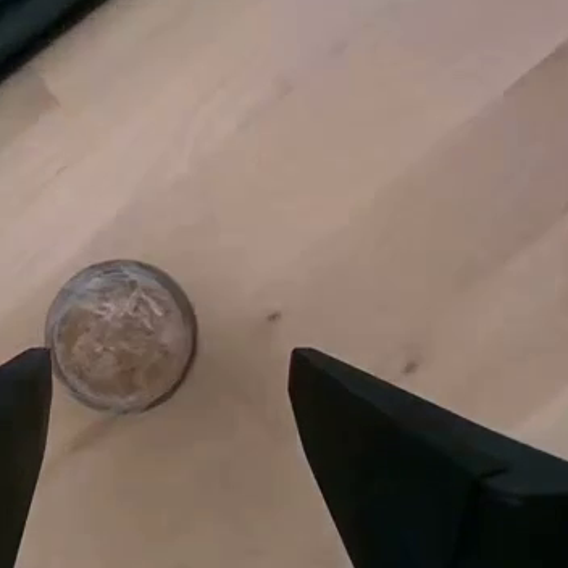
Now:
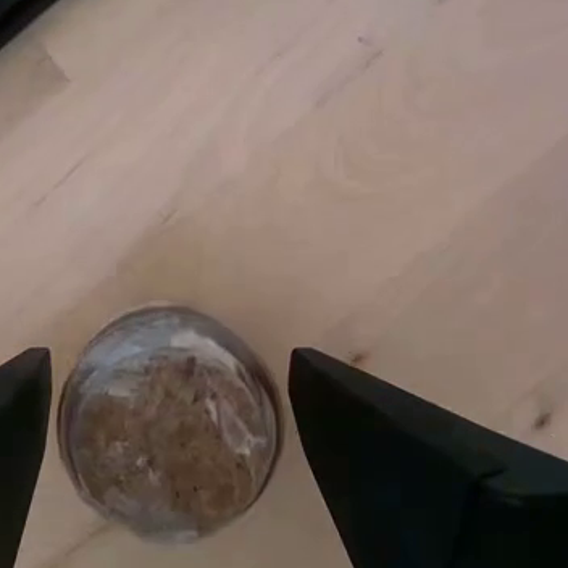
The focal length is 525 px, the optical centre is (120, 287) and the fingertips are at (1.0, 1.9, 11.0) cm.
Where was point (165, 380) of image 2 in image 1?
[117, 296]
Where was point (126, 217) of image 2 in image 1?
[99, 206]
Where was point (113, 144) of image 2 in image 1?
[91, 152]
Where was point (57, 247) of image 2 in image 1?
[46, 228]
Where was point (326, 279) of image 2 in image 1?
[249, 256]
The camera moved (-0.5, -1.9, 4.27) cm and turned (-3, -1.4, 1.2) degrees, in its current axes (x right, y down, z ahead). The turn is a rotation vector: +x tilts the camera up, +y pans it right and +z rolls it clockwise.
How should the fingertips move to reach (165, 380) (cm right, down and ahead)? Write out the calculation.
Match in image 1: (117, 296)
Lens distortion: small
Without the rotation = (117, 296) rotated by (3, 1.4, -1.2) degrees = (130, 268)
Disparity in y = 268 - 380 = -112 px
Pixels from centre = 268 - 287 = -19 px
Depth = (focal length * move down - pixels from centre * move ahead) / disparity = (525 * (-1.9) - (-19) * 4.27) / (-112) = (-997.5 - (-81.13)) / (-112) = -916.37 / (-112) = 8.2 cm
Right of the camera = (x - centre x) * depth / focal length = (165 - 120) * 8.2 / 525 = 0.7 cm
Down from the camera = (y - centre y) * depth / focal length = (380 - 287) * 8.2 / 525 = 1.5 cm
From the fingertips = (right, down, depth) - fingertips = (0.7, 1.5, 8.2) - (1.0, 1.9, 11.0) = (-0.3, -0.4, -2.8) cm
If I closed now, would that point be between the fingertips? maybe
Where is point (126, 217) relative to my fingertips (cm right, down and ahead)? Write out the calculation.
Match in image 1: (99, 206)
Lens distortion: small
Without the rotation = (99, 206) rotated by (3, 1.4, -1.2) degrees = (110, 178)
Disparity in y = 178 - 217 = -39 px
Pixels from centre = 178 - 287 = -109 px
Depth = (focal length * move down - pixels from centre * move ahead) / disparity = (525 * (-1.9) - (-109) * 4.27) / (-39) = (-997.5 - (-465.43)) / (-39) = -532.07 / (-39) = 13.6 cm
Right of the camera = (x - centre x) * depth / focal length = (126 - 120) * 13.6 / 525 = 0.2 cm
Down from the camera = (y - centre y) * depth / focal length = (217 - 287) * 13.6 / 525 = -1.8 cm
From the fingertips = (right, down, depth) - fingertips = (0.2, -1.8, 13.6) - (1.0, 1.9, 11.0) = (-0.8, -3.7, 2.6) cm
If I closed now, would that point be between the fingertips? no
